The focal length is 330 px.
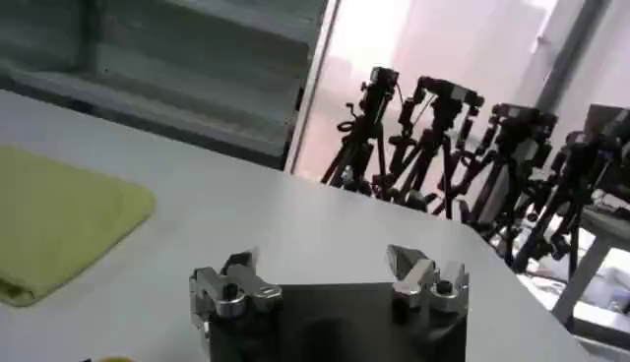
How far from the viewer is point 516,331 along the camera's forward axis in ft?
1.126

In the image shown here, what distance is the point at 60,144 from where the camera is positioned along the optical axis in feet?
1.519

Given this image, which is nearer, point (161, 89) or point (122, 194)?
point (122, 194)

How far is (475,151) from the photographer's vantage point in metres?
1.343

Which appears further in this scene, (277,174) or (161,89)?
(161,89)

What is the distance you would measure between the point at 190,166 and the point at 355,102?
998 mm

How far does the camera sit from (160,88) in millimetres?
1344

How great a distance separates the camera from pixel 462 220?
1.358m

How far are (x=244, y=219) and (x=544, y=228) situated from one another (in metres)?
1.276

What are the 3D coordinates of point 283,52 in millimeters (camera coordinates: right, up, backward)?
(-145, 544, -1313)

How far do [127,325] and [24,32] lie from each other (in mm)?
1316

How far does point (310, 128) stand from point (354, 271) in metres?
1.083

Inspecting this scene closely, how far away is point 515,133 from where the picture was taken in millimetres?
1173

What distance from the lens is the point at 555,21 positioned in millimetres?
1444

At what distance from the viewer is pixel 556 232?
1.155 metres

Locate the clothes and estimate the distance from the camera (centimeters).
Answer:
(58, 221), 28.8 centimeters

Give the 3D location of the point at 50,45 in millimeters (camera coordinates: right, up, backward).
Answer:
(-958, 505, -1152)

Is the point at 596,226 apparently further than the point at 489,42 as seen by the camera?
No
